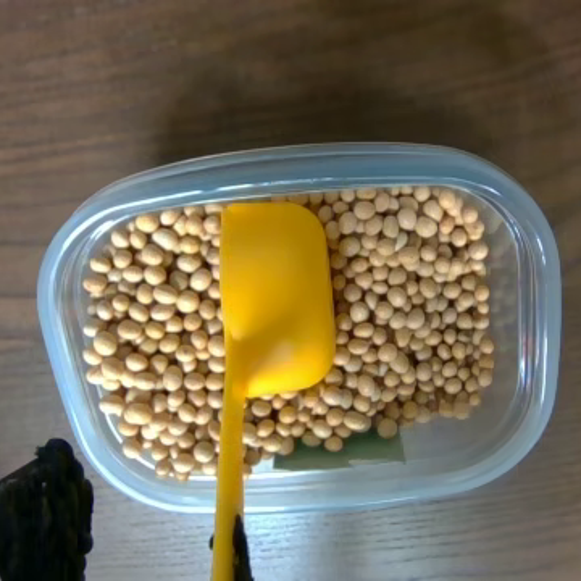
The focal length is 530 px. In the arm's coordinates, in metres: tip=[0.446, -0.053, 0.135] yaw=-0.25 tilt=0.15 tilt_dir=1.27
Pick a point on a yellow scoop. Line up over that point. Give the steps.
Yellow scoop: at (276, 283)
Where the gripper would land: (330, 341)
Offset right in the image ≈ -0.016 m
Offset up in the image ≈ 0.018 m
Image right, in the arm's axes = (cos(yaw), sin(yaw)) = (cos(-0.25), sin(-0.25)) = (0.969, -0.247)
Image up, in the arm's axes = (-sin(yaw), cos(yaw)) = (0.247, 0.969)
Move = offset right · image right + offset up · image up = -0.016 · (0.969, -0.247) + 0.018 · (0.247, 0.969) = (-0.011, 0.021) m
Goal = tip + move = (0.446, -0.053) + (-0.011, 0.021) = (0.435, -0.032) m
Length of the move = √((-0.011)² + 0.021²) = 0.024 m
Lined up before the move (within 0.02 m)? 0.024 ≥ 0.02, so no
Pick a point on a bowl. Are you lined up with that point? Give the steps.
Bowl: at (459, 452)
Where the gripper would land: (330, 341)
Offset right in the image ≈ 0.045 m
Offset up in the image ≈ -0.047 m
Image right, in the arm's axes = (cos(yaw), sin(yaw)) = (cos(-0.25), sin(-0.25)) = (0.969, -0.247)
Image up, in the arm's axes = (-sin(yaw), cos(yaw)) = (0.247, 0.969)
Move = offset right · image right + offset up · image up = 0.045 · (0.969, -0.247) + (-0.047) · (0.247, 0.969) = (0.032, -0.057) m
Goal = tip + move = (0.446, -0.053) + (0.032, -0.057) = (0.478, -0.110) m
Length of the move = √(0.032² + (-0.057)²) = 0.065 m
Lined up (within 0.02 m)? 0.065 ≥ 0.02, so no
